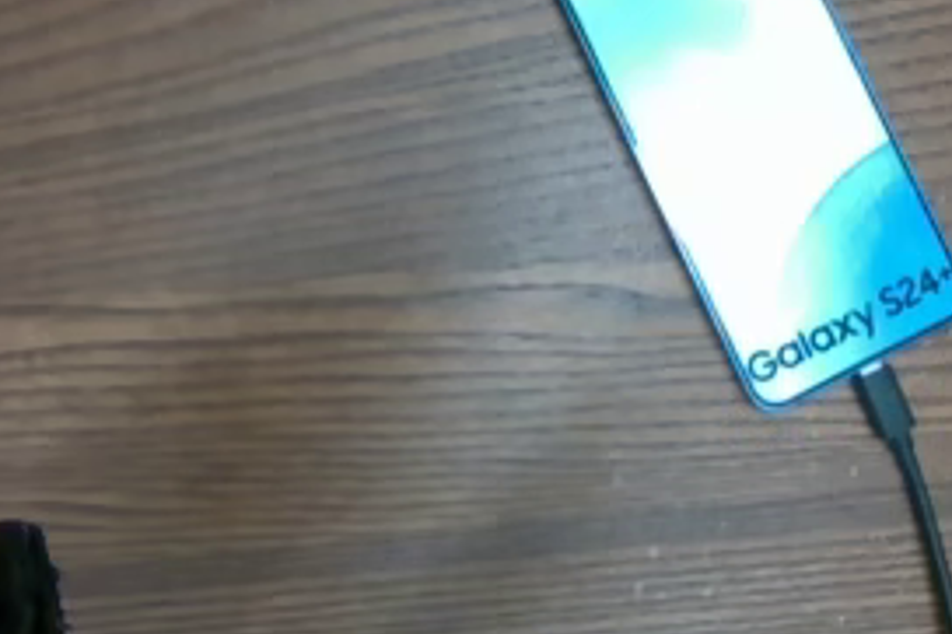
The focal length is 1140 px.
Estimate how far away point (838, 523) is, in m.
0.34
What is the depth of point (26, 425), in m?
0.31
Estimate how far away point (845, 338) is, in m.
0.34
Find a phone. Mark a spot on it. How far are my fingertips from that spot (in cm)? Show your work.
Where the fingertips would meet: pixel (600, 587), depth ≈ 9.5 cm
Phone: pixel (729, 75), depth ≈ 34.3 cm
Forward = object depth − fingertip depth = 34.3 − 9.5 = 24.8 cm
Right of the fingertips ≈ 3.6 cm
Down from the fingertips ≈ -6.7 cm
Total distance = √(forward² + right² + down²) = √(24.8² + 3.6² + (-6.7)²) = 25.9 cm
